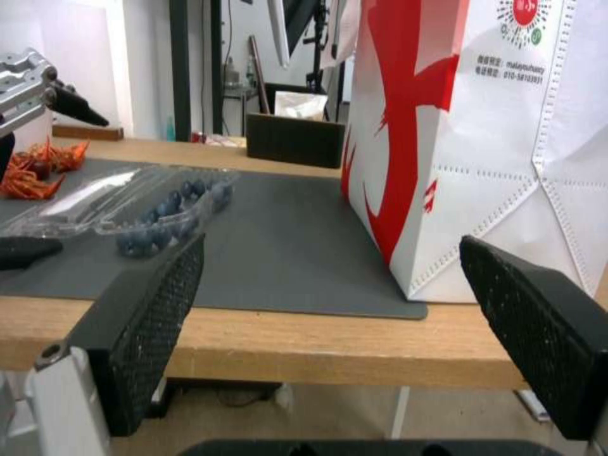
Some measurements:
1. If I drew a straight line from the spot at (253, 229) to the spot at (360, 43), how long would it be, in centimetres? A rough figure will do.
~22 centimetres
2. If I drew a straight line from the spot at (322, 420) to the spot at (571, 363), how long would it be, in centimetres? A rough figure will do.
~119 centimetres
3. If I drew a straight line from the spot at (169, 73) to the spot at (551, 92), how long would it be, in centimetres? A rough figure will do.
~107 centimetres
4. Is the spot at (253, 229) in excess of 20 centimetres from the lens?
yes
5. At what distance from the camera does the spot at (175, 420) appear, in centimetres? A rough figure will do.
About 109 centimetres.
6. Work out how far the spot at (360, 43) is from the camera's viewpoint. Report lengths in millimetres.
The depth is 374 millimetres.
